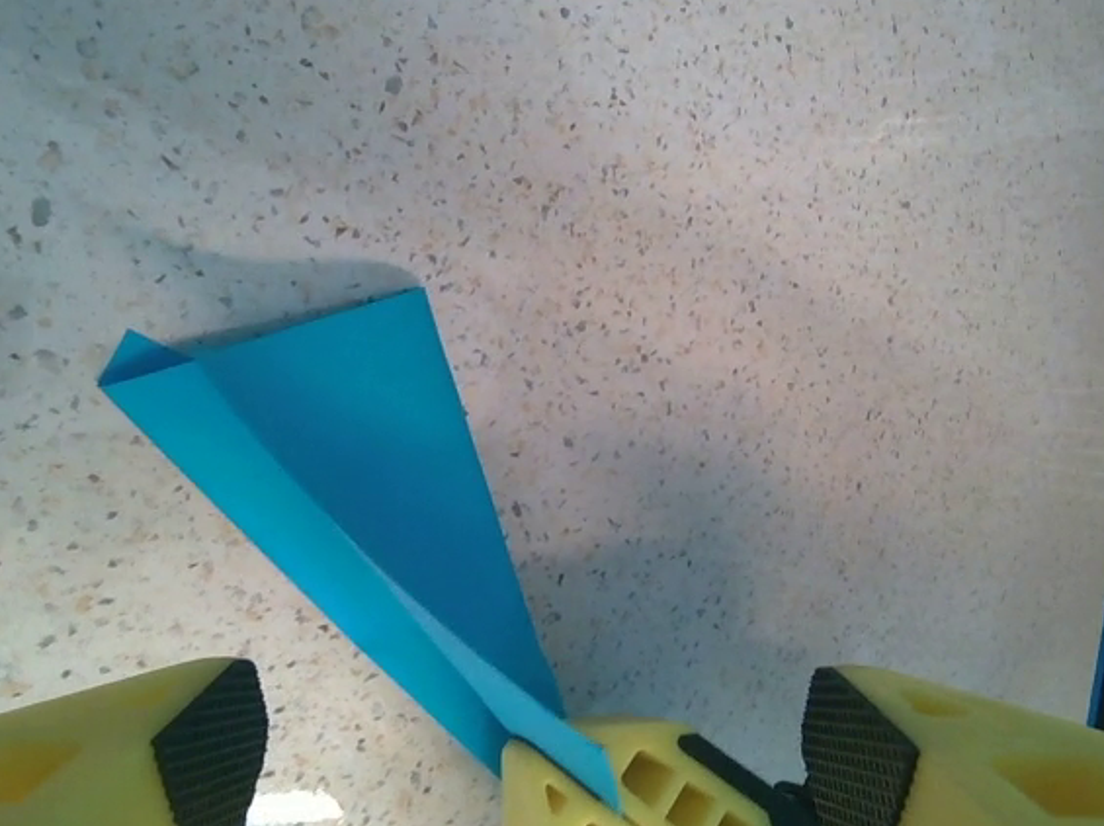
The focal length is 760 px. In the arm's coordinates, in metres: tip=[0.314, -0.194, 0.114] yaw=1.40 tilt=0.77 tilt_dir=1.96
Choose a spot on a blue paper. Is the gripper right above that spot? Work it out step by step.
Blue paper: pixel (321, 430)
Spot straight below the gripper: (248, 535)
Offset right in the image ~ 0.017 m
Offset up in the image ~ 0.023 m
Image right, in the arm's axes = (cos(yaw), sin(yaw)) = (cos(1.40), sin(1.40)) = (0.170, 0.985)
Image up, in the arm's axes = (-sin(yaw), cos(yaw)) = (-0.985, 0.170)
Move = offset right * image right + offset up * image up = 0.017 * (0.170, 0.985) + 0.023 * (-0.985, 0.170) = (-0.020, 0.021) m
Goal = tip + move = (0.314, -0.194) + (-0.020, 0.021) = (0.294, -0.173) m
Distance to move = sqrt((-0.020)**2 + 0.021**2) = 0.029 m
Lined up (within 0.02 m)? 0.029 >= 0.02, so no
